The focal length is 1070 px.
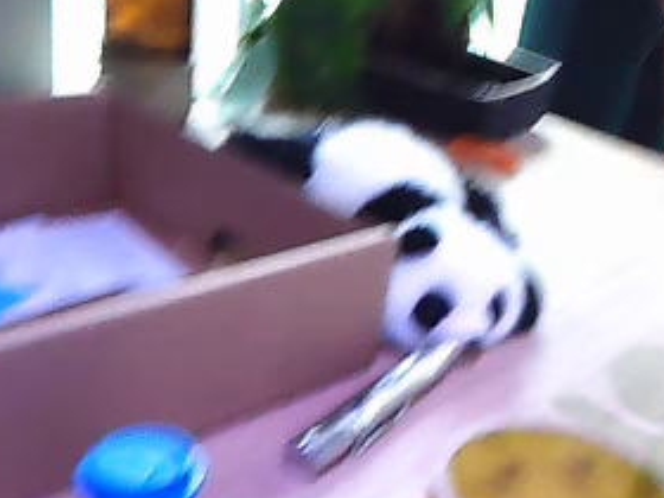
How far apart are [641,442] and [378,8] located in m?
0.472

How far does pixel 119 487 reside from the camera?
1.059 ft

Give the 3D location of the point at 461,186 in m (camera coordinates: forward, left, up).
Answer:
(0.626, -0.075, 0.037)

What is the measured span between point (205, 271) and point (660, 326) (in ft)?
0.800

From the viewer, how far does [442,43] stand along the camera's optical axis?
859 millimetres

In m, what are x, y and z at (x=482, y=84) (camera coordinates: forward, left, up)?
(0.874, -0.121, 0.131)

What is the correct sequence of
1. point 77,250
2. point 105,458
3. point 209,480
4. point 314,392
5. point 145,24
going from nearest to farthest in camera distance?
point 105,458
point 209,480
point 314,392
point 77,250
point 145,24

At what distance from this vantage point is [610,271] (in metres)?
0.630

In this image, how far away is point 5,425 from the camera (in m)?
0.351

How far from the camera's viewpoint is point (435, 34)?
855mm

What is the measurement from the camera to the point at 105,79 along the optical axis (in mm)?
761

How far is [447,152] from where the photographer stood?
30.86 inches

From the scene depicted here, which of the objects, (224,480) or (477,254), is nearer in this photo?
(224,480)

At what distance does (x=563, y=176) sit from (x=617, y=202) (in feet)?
0.172

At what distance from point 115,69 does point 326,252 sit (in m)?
0.370

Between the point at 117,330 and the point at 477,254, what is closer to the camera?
the point at 117,330

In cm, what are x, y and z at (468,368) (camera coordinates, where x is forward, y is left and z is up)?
(49.9, -6.4, -5.6)

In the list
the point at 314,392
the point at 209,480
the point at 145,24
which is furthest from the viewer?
the point at 145,24

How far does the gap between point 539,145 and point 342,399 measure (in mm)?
430

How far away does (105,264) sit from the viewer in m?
0.542

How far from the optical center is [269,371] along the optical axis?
0.434m

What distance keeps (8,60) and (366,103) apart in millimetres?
252

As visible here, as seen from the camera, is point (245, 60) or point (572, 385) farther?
point (245, 60)
